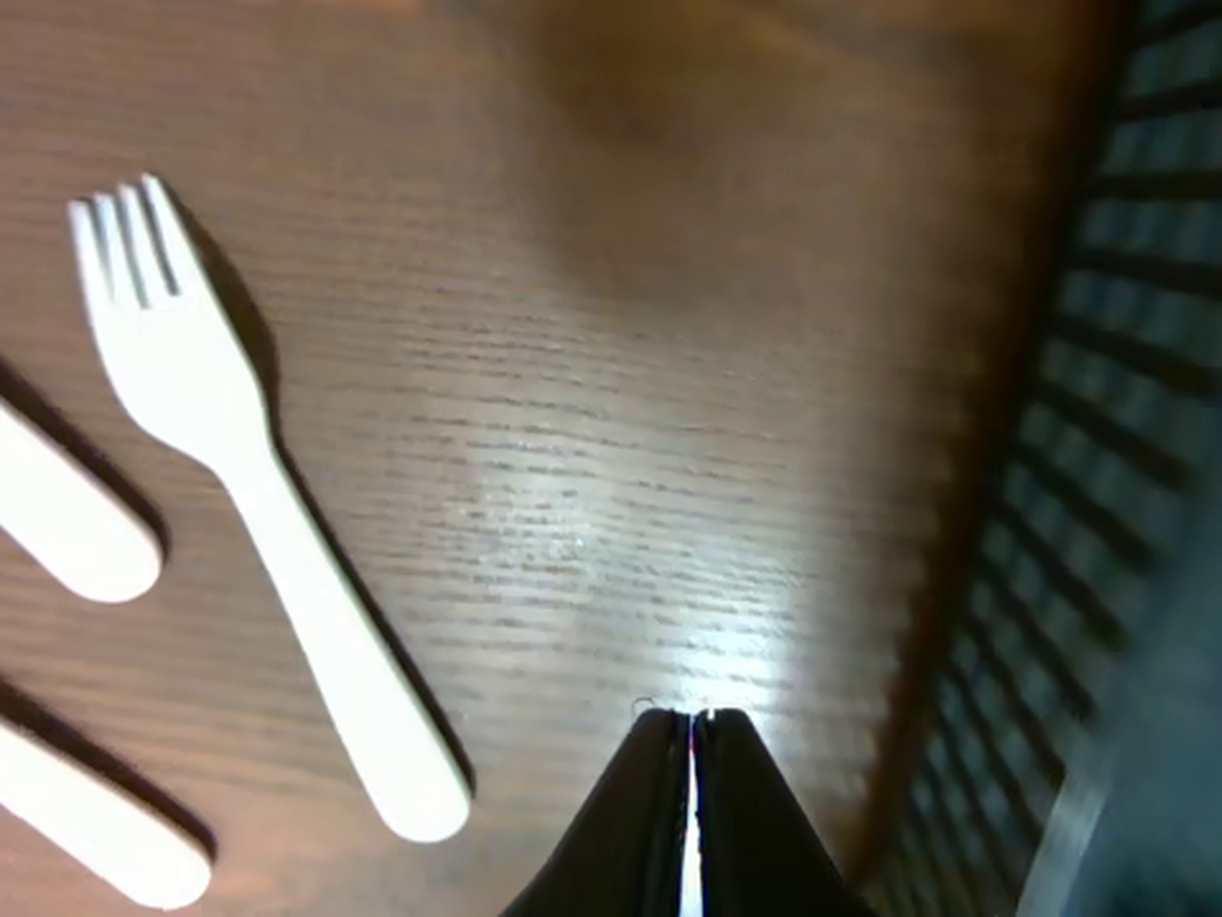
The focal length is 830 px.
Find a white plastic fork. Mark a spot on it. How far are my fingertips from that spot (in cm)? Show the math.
Where the fingertips would meet: at (670, 752), depth ≈ 9.5 cm
White plastic fork: at (182, 378), depth ≈ 16.5 cm
Ahead = object depth - fingertip depth = 16.5 - 9.5 = 7.0 cm
Right of the fingertips ≈ -9.9 cm
Down from the fingertips ≈ -5.0 cm
Total distance = sqrt(ahead^2 + right^2 + down^2) = sqrt(7.0^2 + (-9.9)^2 + (-5.0)^2) = 13.1 cm
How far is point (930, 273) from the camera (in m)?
0.17
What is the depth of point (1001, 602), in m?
0.18
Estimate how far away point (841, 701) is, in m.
0.20
